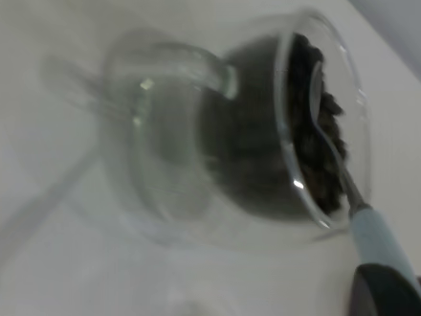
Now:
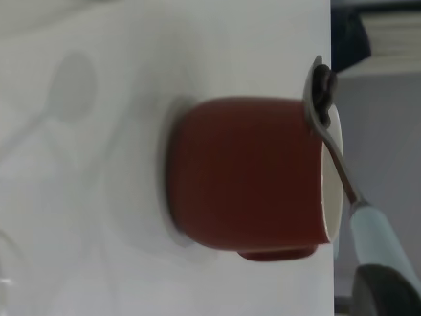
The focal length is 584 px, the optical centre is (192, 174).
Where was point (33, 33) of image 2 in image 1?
[269, 230]
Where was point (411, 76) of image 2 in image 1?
out of view
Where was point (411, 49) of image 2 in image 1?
out of view
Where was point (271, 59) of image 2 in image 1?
out of view
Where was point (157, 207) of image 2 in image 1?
out of view
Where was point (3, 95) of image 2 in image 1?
[252, 270]
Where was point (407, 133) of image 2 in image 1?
out of view
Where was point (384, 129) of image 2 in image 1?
out of view
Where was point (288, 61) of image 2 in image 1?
out of view
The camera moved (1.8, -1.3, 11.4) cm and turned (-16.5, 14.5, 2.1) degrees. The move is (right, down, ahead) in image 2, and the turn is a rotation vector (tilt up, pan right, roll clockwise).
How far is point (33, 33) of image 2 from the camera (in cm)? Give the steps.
In image 1: (269, 230)
Lens distortion: small
Without the rotation = (269, 230) rotated by (16.5, -14.5, -2.1) degrees = (118, 59)
Parallax in x = 118 - 33 = 85 px
Pixels from centre = 118 - 192 = -74 px
Depth = (focal length * move right - pixels from centre * move ahead) / parallax = (584 * 1.8 - (-74) * 11.4) / 85 = (1051.2 - (-843.6)) / 85 = 1894.8 / 85 = 22.3 cm
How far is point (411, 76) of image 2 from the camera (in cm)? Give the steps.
In image 1: out of view, so can't triangulate
Estimated depth: about 141.2 cm
